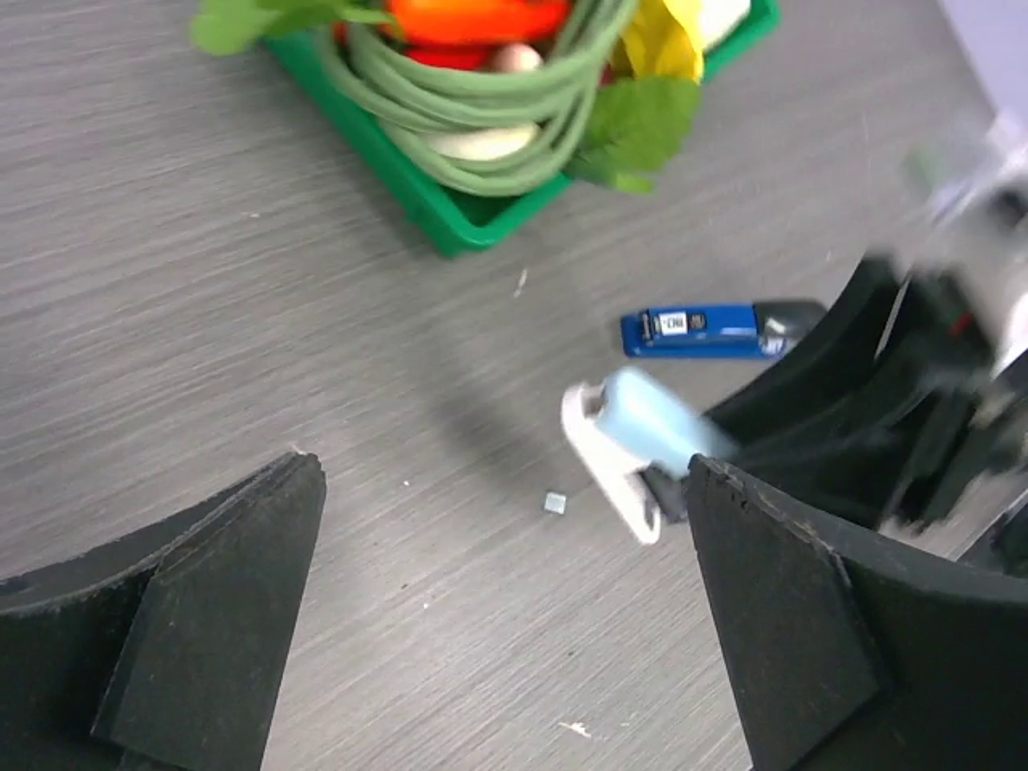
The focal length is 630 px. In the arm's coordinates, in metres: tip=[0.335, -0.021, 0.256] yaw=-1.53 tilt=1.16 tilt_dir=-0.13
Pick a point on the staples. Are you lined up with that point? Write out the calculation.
Staples: pixel (554, 503)
Going straight down, the gripper lands at: (354, 514)
Error right in the image ≈ 0.129 m
Error up in the image ≈ 0.010 m
Image right, in the arm's axes = (cos(yaw), sin(yaw)) = (cos(-1.53), sin(-1.53)) = (0.041, -0.999)
Image up, in the arm's axes = (-sin(yaw), cos(yaw)) = (0.999, 0.041)
Move = error right × image right + error up × image up = 0.129 × (0.041, -0.999) + 0.010 × (0.999, 0.041) = (0.015, -0.128) m
Goal = tip + move = (0.335, -0.021) + (0.015, -0.128) = (0.350, -0.149) m
Distance to move = √(0.015² + (-0.128)²) = 0.129 m
Lined up (within 0.02 m)? 0.129 ≥ 0.02, so no
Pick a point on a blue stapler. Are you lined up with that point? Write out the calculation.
Blue stapler: pixel (691, 328)
Going straight down, the gripper lands at: (354, 514)
Error right in the image ≈ 0.216 m
Error up in the image ≈ 0.128 m
Image right, in the arm's axes = (cos(yaw), sin(yaw)) = (cos(-1.53), sin(-1.53)) = (0.041, -0.999)
Image up, in the arm's axes = (-sin(yaw), cos(yaw)) = (0.999, 0.041)
Move = error right × image right + error up × image up = 0.216 × (0.041, -0.999) + 0.128 × (0.999, 0.041) = (0.137, -0.211) m
Goal = tip + move = (0.335, -0.021) + (0.137, -0.211) = (0.472, -0.232) m
Distance to move = √(0.137² + (-0.211)²) = 0.252 m
Lined up (within 0.02 m)? 0.252 ≥ 0.02, so no
